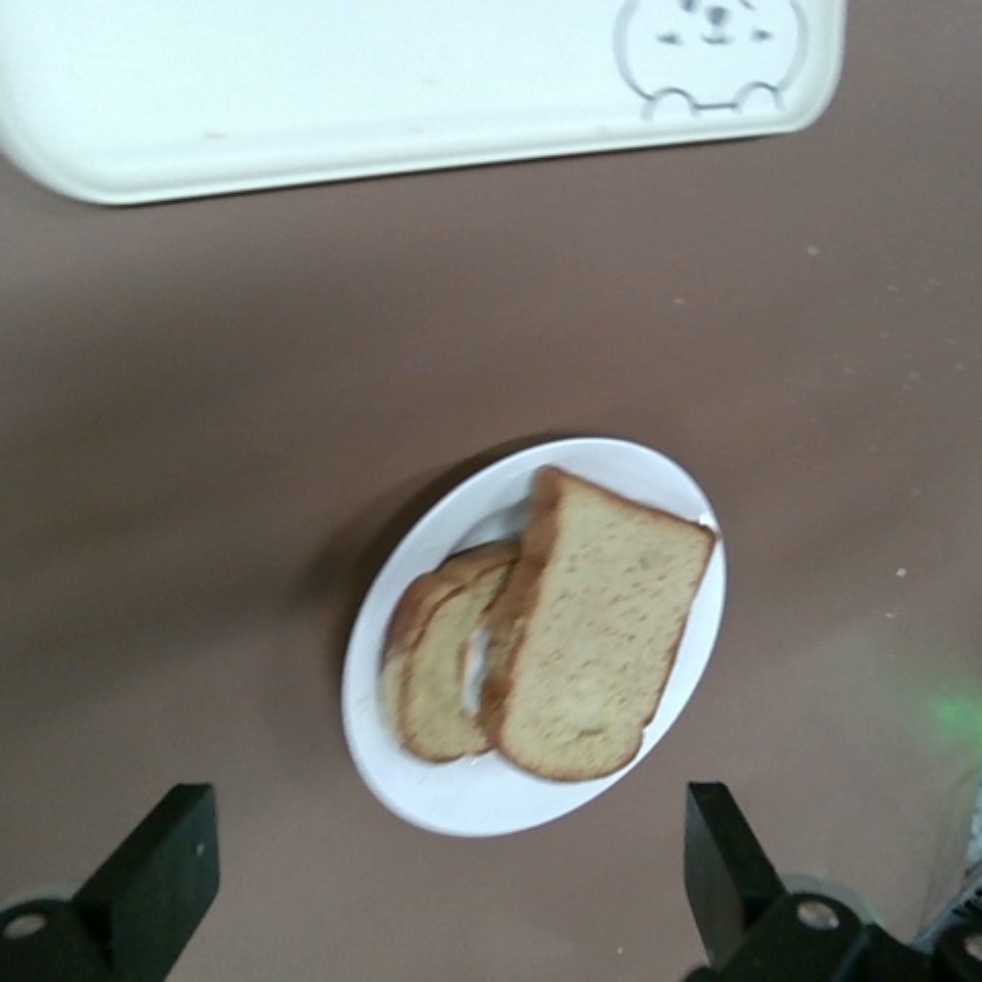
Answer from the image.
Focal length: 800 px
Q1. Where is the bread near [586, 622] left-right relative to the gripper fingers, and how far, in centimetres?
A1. 4.9 centimetres to the right

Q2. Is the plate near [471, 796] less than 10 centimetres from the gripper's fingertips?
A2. No

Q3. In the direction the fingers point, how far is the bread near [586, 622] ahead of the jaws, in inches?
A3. 8.4 inches

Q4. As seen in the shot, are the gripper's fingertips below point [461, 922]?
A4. No

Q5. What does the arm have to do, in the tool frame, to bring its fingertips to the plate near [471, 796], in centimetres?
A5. 0.7 centimetres to the left, 12.0 centimetres down and 25.2 centimetres forward

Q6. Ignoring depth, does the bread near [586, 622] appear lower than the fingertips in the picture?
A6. No

